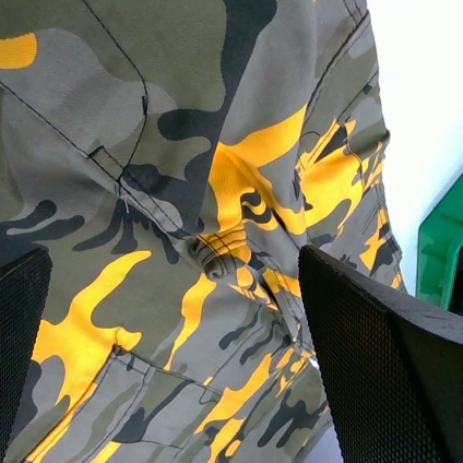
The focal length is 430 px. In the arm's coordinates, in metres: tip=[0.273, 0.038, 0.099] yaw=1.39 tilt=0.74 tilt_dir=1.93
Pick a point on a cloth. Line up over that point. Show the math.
Cloth: pixel (152, 110)
Spot straight below the gripper: (64, 174)
Gap right in the image ≈ 0.042 m
Gap up in the image ≈ 0.026 m
Image right, in the arm's axes = (cos(yaw), sin(yaw)) = (cos(1.39), sin(1.39)) = (0.180, 0.984)
Image up, in the arm's axes = (-sin(yaw), cos(yaw)) = (-0.984, 0.180)
Move = gap right · image right + gap up · image up = 0.042 · (0.180, 0.984) + 0.026 · (-0.984, 0.180) = (-0.018, 0.046) m
Goal = tip + move = (0.273, 0.038) + (-0.018, 0.046) = (0.255, 0.084) m
Length of the move = √((-0.018)² + 0.046²) = 0.049 m
Lined up already (within 0.02 m)? 0.049 ≥ 0.02, so no
